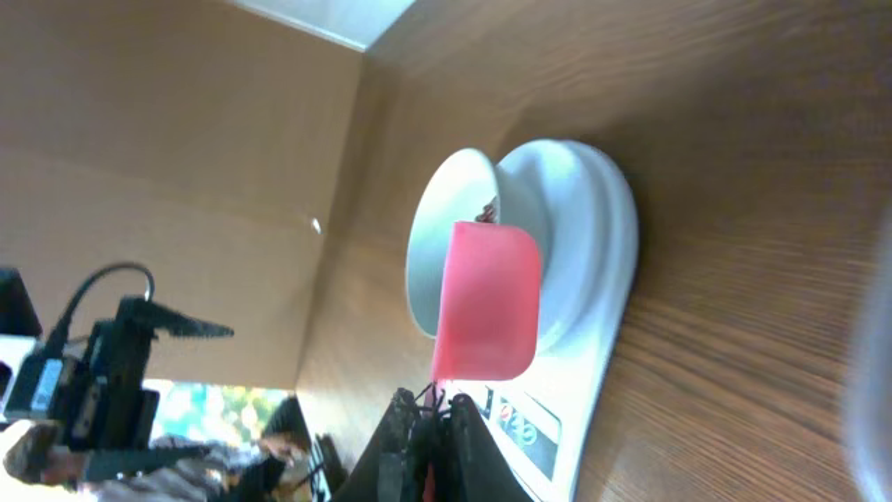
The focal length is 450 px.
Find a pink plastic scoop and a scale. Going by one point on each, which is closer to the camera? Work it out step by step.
Pink plastic scoop: pixel (484, 350), depth ≈ 10.9 cm
Scale: pixel (537, 406), depth ≈ 27.9 cm
Compare the depths: 10.9 < 27.9
Closer to the camera: pink plastic scoop
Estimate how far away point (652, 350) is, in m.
0.24
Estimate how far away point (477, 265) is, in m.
0.11
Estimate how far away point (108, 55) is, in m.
0.85
